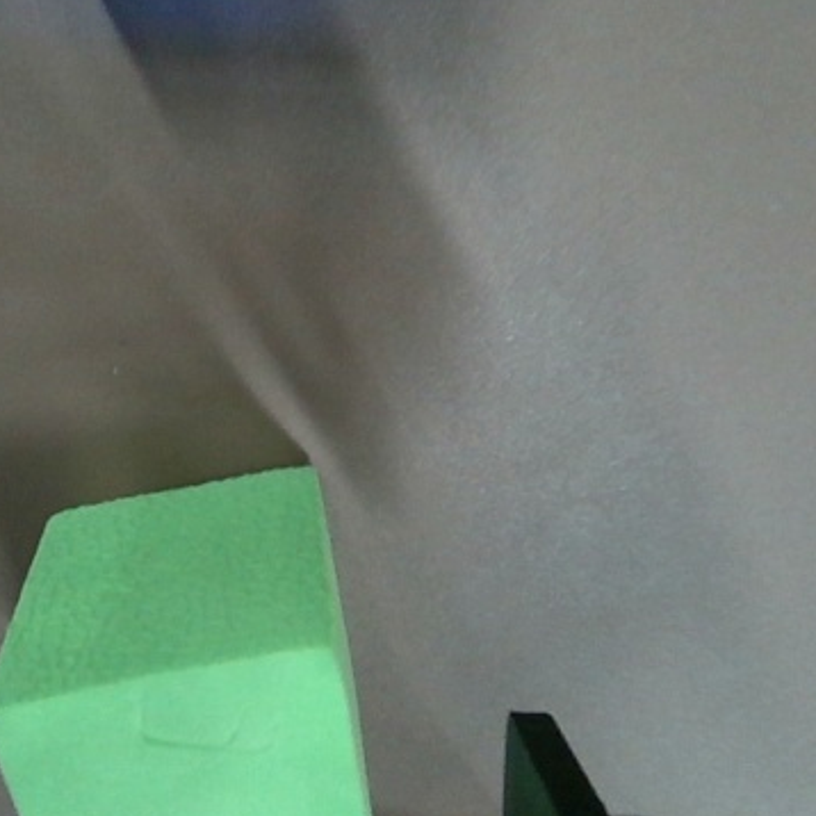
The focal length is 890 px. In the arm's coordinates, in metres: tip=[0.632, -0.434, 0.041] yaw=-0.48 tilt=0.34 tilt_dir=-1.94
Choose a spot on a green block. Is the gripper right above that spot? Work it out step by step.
Green block: at (188, 719)
Where the gripper would land: (248, 754)
Offset right in the image: about -0.009 m
Offset up in the image: about 0.021 m
Image right, in the arm's axes = (cos(yaw), sin(yaw)) = (cos(-0.48), sin(-0.48)) = (0.887, -0.462)
Image up, in the arm's axes = (-sin(yaw), cos(yaw)) = (0.462, 0.887)
Move = offset right * image right + offset up * image up = -0.009 * (0.887, -0.462) + 0.021 * (0.462, 0.887) = (0.002, 0.023) m
Goal = tip + move = (0.632, -0.434) + (0.002, 0.023) = (0.634, -0.411) m
Distance to move = sqrt(0.002^2 + 0.023^2) = 0.023 m
Lined up (within 0.02 m)? 0.023 >= 0.02, so no
